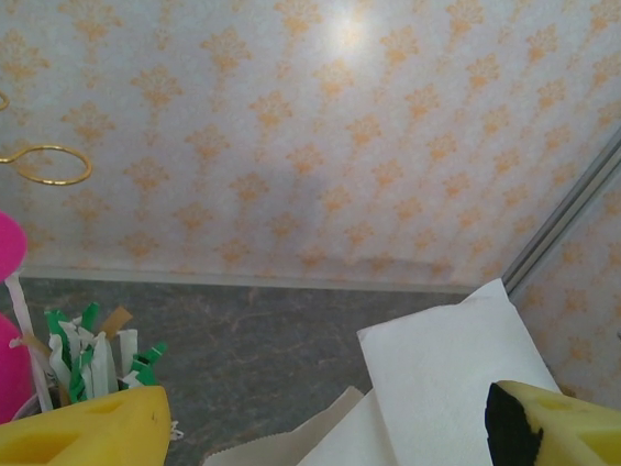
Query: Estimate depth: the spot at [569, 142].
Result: 75.0 centimetres
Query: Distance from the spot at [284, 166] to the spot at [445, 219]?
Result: 33.8 centimetres
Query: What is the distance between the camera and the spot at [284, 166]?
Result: 64.1 centimetres
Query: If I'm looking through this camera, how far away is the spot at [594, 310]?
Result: 79.7 centimetres
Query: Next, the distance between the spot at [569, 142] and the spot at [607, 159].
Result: 9.3 centimetres
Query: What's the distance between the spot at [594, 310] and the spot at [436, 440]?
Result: 78.3 centimetres
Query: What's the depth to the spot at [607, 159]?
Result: 77.5 centimetres
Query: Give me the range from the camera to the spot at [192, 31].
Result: 49.5 centimetres
